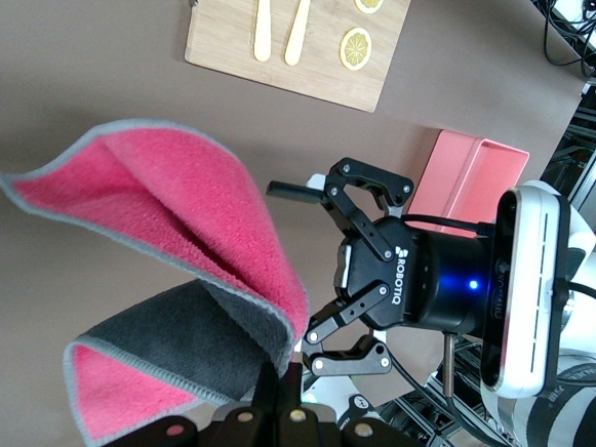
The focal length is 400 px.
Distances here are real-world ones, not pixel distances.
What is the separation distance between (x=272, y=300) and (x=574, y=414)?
0.972 feet

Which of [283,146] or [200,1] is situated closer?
[200,1]

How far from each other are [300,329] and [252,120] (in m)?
0.461

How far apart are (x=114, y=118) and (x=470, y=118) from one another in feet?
2.487

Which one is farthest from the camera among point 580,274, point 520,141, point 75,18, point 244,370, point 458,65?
point 520,141

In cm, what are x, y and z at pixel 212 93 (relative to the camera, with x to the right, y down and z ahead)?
(-11.0, -16.9, 52.3)

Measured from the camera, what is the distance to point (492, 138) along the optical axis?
100.5 cm

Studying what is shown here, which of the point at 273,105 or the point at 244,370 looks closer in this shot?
the point at 244,370

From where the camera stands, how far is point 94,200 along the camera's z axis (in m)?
0.177

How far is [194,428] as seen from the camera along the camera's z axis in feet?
0.364

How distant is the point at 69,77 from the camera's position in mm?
422

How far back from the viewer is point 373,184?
1.008ft

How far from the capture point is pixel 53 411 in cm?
58.2

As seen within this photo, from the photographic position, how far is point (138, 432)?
0.108 m

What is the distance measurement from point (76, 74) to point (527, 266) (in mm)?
457

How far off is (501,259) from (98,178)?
0.249 meters

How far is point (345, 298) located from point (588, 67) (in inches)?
50.47

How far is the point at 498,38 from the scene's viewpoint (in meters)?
0.835

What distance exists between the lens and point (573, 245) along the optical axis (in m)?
0.276

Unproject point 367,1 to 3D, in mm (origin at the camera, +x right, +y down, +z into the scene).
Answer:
(104, -331, 596)

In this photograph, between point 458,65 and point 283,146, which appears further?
point 458,65

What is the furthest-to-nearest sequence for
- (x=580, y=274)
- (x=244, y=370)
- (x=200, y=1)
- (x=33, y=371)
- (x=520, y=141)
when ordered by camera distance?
(x=520, y=141)
(x=33, y=371)
(x=200, y=1)
(x=580, y=274)
(x=244, y=370)

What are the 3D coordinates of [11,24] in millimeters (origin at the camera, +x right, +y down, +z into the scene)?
(-266, -185, 378)
